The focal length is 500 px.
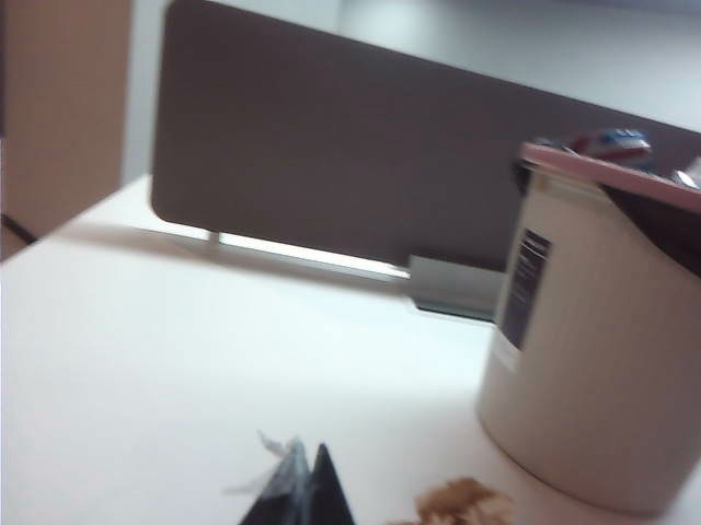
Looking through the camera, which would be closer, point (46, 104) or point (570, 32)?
point (46, 104)

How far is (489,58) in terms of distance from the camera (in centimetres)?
236.0

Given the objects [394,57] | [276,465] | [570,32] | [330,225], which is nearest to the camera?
[276,465]

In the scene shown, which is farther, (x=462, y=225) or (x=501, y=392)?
(x=462, y=225)

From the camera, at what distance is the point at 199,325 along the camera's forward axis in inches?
21.72

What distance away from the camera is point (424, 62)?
29.11 inches

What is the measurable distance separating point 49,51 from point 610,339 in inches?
85.51

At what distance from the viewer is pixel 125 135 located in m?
1.751

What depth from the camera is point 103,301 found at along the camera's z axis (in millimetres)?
557

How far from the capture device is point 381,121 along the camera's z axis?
761mm

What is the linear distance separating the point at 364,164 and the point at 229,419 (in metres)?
0.479

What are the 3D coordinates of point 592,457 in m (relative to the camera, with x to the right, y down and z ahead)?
(0.185, 0.154, 0.397)

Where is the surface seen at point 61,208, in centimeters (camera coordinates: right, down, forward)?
(-121.3, -22.6, 203.6)

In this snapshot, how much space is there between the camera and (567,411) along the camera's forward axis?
39.7cm

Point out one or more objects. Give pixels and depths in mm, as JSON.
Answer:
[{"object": "can", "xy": [602, 373], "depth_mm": 376}, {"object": "wad", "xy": [466, 506], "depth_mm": 328}]

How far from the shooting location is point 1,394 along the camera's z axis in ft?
1.264

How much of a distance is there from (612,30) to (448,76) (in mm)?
2110

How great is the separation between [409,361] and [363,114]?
387 millimetres
